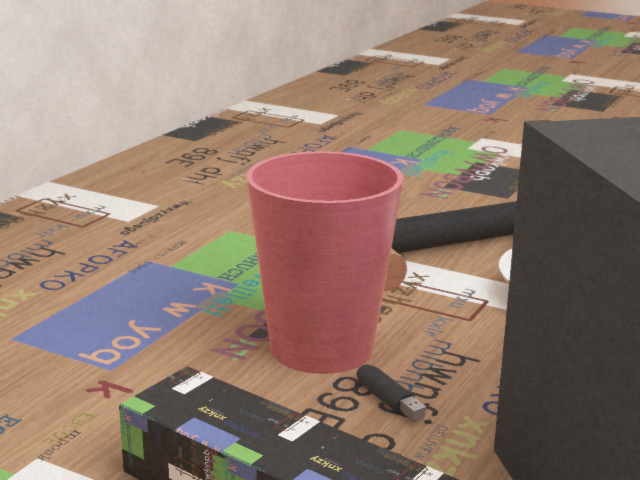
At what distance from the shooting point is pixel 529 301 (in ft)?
1.508

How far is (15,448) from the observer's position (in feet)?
1.682

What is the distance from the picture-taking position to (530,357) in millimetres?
463

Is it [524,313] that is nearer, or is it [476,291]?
[524,313]

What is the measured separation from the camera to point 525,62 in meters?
1.320

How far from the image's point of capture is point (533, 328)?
457 millimetres

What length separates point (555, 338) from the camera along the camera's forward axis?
0.435m

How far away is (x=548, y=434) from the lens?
1.474ft

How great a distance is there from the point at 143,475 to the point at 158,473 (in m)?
0.012

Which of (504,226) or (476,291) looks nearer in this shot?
(476,291)

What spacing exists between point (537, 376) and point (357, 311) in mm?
138

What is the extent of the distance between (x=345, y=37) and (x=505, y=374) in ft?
2.889

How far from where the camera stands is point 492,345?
2.029 ft

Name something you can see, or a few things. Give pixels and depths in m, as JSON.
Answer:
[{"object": "cup", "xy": [323, 254], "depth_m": 0.547}]

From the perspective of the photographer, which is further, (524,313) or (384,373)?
(384,373)

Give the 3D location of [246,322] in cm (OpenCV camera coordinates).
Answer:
(-4.5, 5.1, 64.2)

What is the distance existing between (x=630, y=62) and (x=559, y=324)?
0.982 meters

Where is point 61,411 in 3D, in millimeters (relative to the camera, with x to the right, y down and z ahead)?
(-136, 90, 545)
